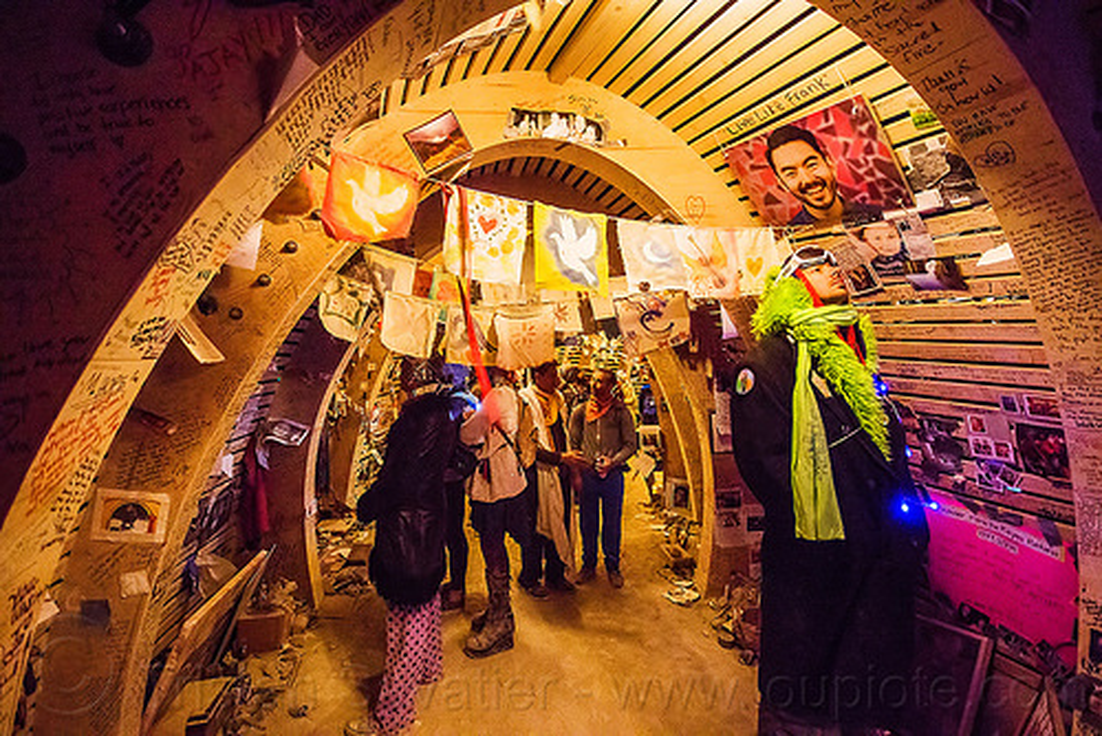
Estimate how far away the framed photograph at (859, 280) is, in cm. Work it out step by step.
Opposite edges: (857, 265), (869, 295)
Real size: about 28.1 cm
Size in pixels = sqrt((869 - 857)^2 + (295 - 265)^2) = 32 px
Focal length: about 450 px
Distance from the camera = focal length * real size / size in pixels = 450 * 28.1 / 32 = 395.2 cm
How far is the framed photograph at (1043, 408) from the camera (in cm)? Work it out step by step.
Opposite edges: (1022, 405), (1058, 408)
Real size: about 26.1 cm
Size in pixels = sqrt((1058 - 1022)^2 + (408 - 405)^2) = 36 px
Distance from the camera = focal length * real size / size in pixels = 450 * 26.1 / 36 = 326.2 cm
